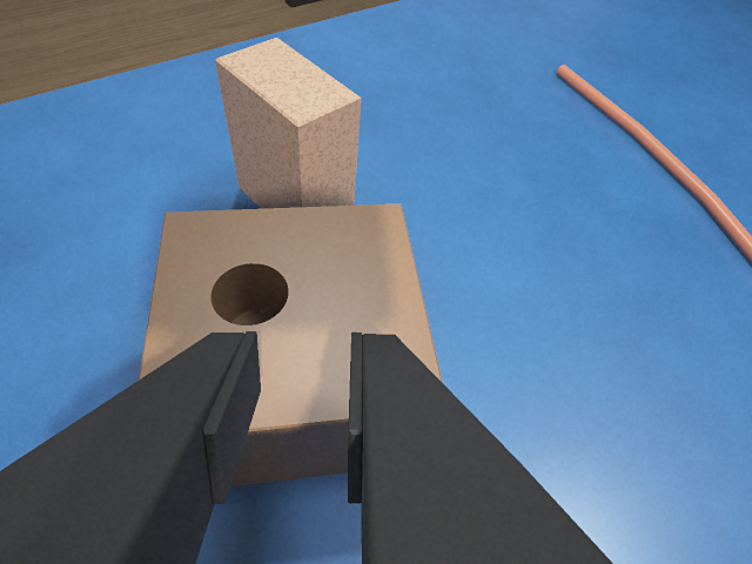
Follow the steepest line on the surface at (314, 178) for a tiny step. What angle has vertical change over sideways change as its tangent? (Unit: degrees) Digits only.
90

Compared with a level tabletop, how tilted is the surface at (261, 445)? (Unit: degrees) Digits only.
90

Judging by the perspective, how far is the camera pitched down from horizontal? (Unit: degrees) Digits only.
53

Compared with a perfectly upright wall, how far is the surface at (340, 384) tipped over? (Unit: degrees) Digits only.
90

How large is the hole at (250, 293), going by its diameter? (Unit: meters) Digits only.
0.020

